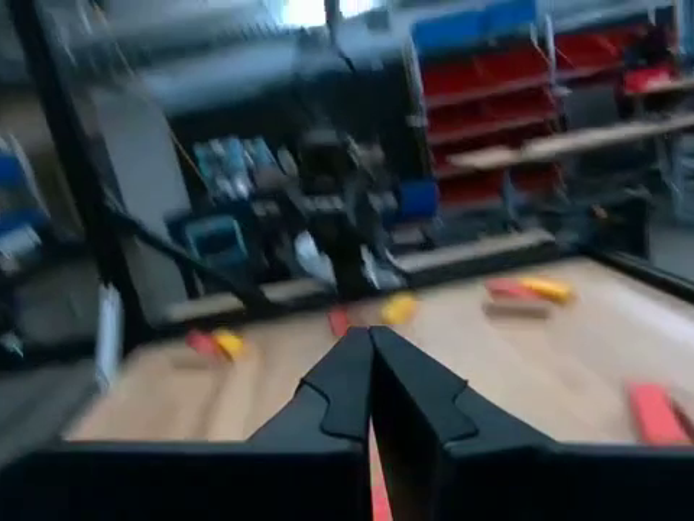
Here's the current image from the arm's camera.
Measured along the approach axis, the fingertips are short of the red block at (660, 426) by 16.9 centimetres.
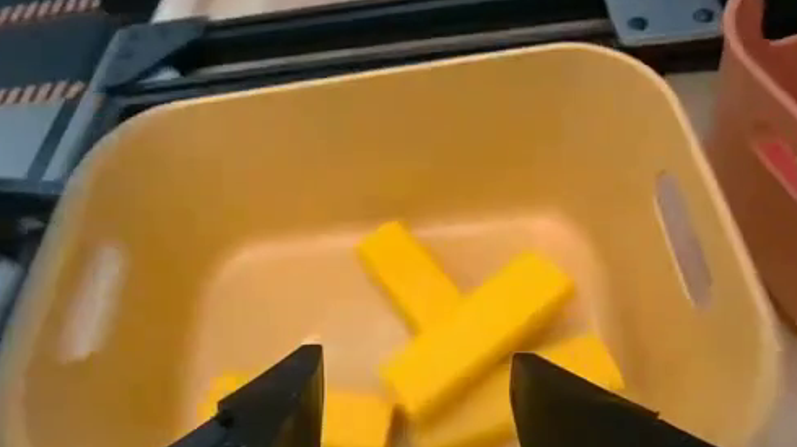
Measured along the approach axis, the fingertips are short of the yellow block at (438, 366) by 7.1 centimetres.
